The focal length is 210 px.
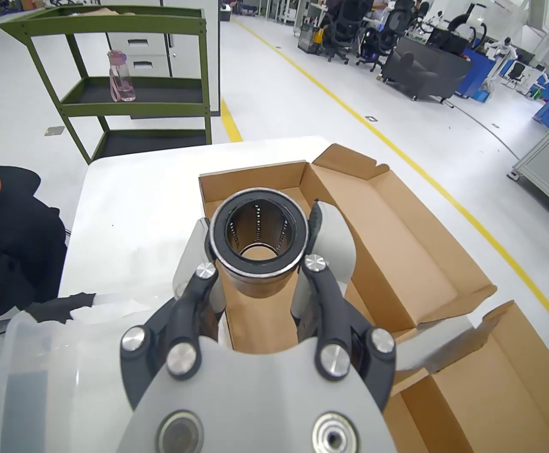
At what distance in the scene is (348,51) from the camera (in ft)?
10.275

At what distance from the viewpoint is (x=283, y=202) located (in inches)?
4.54

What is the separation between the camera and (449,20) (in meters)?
1.918

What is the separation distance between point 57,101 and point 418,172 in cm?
210.5

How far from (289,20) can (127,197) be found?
5553 mm

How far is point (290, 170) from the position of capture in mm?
402

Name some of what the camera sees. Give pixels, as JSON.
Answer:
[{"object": "green shelf cart", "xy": [129, 76]}]

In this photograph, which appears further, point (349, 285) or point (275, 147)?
point (275, 147)

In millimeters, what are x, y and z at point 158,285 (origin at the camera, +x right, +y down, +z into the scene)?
(-162, 100, 300)

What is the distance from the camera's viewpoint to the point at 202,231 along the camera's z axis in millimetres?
110

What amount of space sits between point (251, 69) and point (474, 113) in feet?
9.603

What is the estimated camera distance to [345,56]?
309.2 centimetres

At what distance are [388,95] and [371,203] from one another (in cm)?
276.9

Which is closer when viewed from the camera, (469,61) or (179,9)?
(179,9)

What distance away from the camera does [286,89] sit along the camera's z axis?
214.0 cm

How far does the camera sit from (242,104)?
6.061ft

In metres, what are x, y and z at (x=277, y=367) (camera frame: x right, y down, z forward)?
(0.003, 0.042, 0.056)

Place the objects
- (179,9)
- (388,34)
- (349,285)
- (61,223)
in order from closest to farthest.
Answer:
(349,285)
(61,223)
(179,9)
(388,34)
